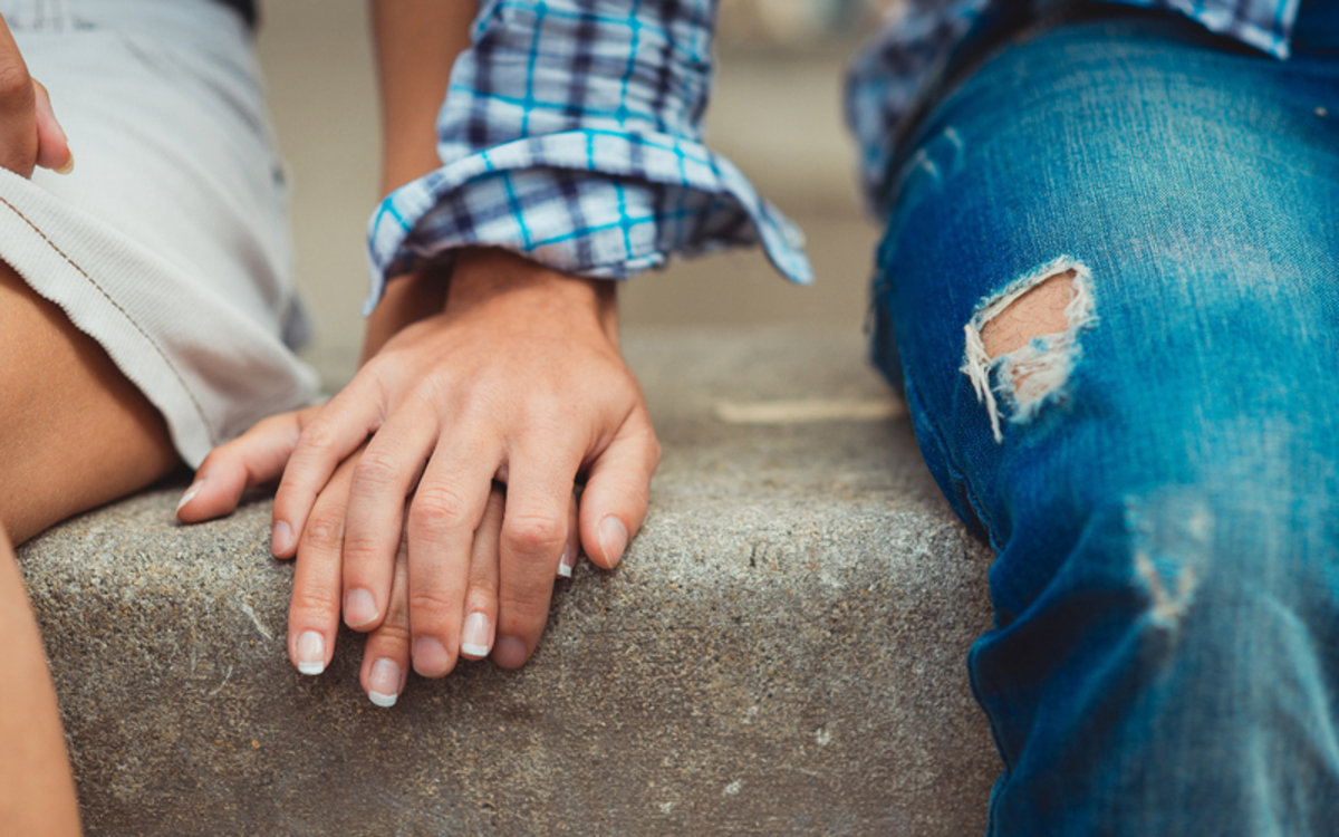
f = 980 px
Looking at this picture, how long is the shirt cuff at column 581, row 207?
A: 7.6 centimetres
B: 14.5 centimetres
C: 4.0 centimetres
B: 14.5 centimetres

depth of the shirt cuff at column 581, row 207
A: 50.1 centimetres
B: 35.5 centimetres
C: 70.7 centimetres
B: 35.5 centimetres

